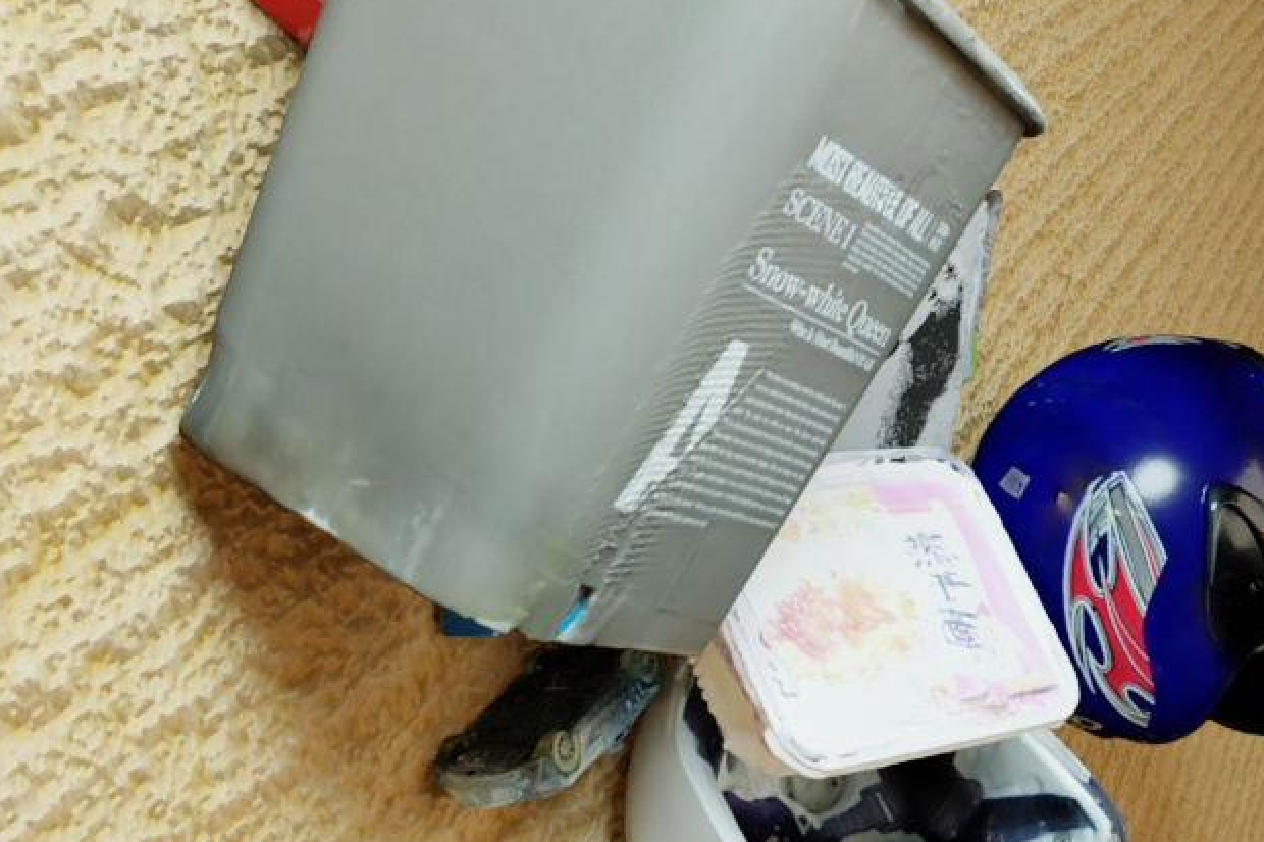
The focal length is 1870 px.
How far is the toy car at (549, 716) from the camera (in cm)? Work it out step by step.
Edge pixels: (469, 807), (634, 651)
True size ≈ 9.1 cm
Size in pixels = √((634 - 469)² + (807 - 651)²) = 227 px
Depth = focal length × true size / size in pixels = 1870 × 9.1 / 227 = 75.0 cm
